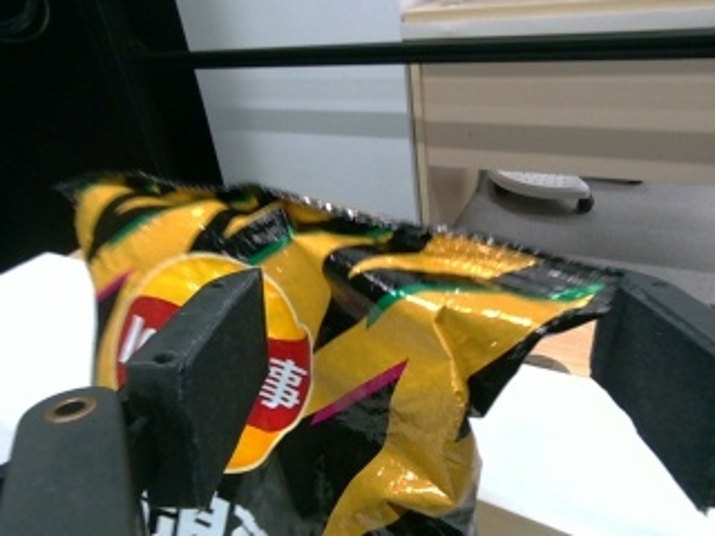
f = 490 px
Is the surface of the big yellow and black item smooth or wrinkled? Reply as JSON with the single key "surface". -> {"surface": "wrinkled"}
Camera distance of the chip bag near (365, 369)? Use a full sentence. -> As far as I can tell, the chip bag near (365, 369) is 10.1 cm from the camera.
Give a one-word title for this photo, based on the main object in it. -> Bag
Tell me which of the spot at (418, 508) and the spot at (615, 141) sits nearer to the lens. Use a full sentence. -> Checking the spot at (418, 508) against the spot at (615, 141), the one with less depth is the spot at (418, 508).
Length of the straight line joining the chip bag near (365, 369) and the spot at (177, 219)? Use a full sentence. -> A straight line from the chip bag near (365, 369) to the spot at (177, 219) would be 7.1 cm long.
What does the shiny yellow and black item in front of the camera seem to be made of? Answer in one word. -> Plastic
